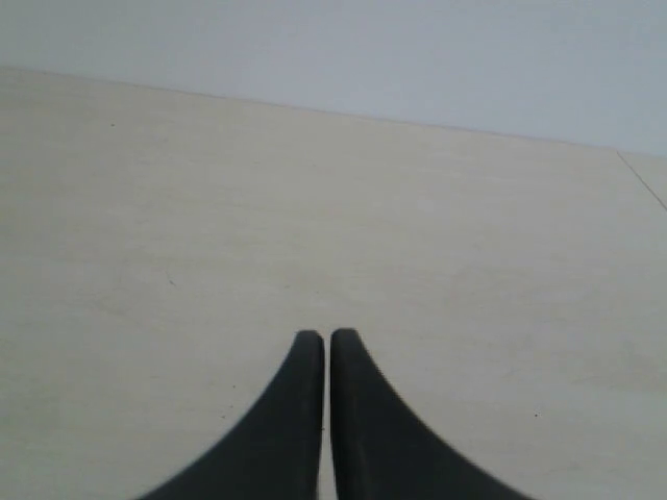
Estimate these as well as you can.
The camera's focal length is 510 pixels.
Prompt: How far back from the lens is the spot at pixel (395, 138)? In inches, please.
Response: The depth is 24.8 in.

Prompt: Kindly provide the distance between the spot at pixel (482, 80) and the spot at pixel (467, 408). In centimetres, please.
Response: I get 45.2 cm.

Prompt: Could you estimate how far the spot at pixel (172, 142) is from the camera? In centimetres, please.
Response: Its depth is about 54.8 cm.

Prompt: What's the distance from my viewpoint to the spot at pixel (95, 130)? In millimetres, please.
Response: Depth: 545 mm.

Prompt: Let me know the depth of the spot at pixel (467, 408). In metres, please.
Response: 0.311 m.

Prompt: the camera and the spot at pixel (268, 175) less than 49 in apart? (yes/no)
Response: Yes.

